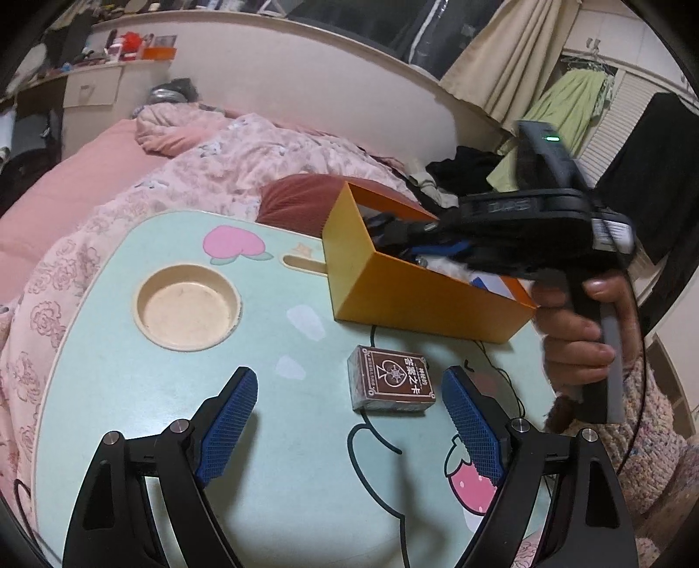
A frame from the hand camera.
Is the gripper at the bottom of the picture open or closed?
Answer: It is open.
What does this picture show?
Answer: A gripper reaches over a pale green table with cartoon fruit on it in a bedroom, while a person's hand holds another black device beside an open box.
Depth reading at the spot at 370,178?
Answer: about 58.1 cm
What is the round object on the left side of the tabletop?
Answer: It is a round, cream-colored recess that looks like a cup holder.
Find the depth of the mint lap table seen at 131,393.
Answer: about 10.6 cm
Which is further into the scene, the brown card box seen at 391,377 or the orange container seen at 420,302?
Answer: the orange container
